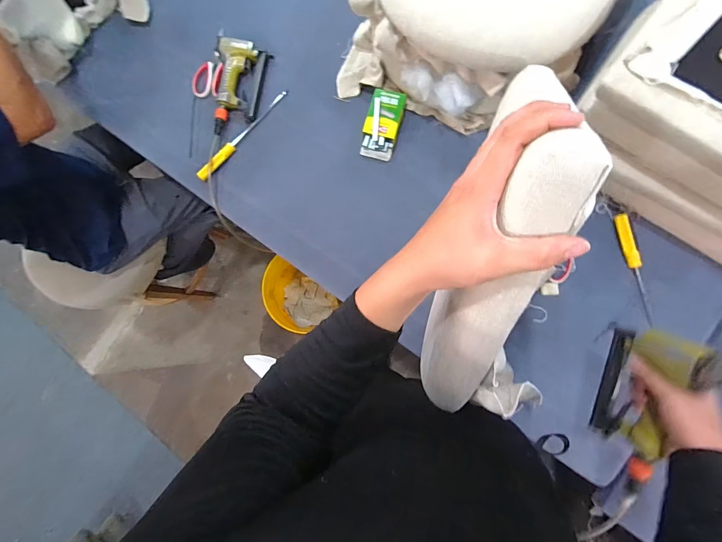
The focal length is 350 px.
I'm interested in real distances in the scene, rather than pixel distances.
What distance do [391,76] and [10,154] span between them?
2.824 feet

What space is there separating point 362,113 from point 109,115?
2.080ft

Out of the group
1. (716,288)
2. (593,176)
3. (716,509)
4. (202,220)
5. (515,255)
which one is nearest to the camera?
(593,176)

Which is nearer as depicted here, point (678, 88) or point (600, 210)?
point (678, 88)

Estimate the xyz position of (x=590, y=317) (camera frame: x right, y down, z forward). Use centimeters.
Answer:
(48.0, 9.6, 72.3)

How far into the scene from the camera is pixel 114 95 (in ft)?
2.851

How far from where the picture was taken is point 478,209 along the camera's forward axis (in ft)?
0.893

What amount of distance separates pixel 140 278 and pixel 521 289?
122.7 cm

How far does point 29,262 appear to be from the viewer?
43.04 inches

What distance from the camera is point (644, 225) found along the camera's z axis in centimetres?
72.4

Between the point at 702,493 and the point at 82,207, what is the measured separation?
54.66 inches

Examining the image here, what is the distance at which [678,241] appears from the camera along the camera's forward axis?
0.715m

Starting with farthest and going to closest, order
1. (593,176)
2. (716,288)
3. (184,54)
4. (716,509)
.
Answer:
(184,54)
(716,288)
(716,509)
(593,176)

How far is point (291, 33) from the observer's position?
92.5 centimetres

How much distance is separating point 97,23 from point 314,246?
0.856m

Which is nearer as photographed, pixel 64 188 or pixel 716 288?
pixel 716 288

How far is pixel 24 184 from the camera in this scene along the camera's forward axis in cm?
84.1

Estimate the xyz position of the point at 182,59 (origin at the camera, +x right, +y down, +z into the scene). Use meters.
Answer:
(-0.473, -0.559, 0.917)

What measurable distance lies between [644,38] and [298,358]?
680 millimetres

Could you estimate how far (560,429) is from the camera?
27.89 inches

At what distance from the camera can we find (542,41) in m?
0.604

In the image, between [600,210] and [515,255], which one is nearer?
[515,255]

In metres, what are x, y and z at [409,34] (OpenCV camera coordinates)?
(0.092, -0.451, 0.659)
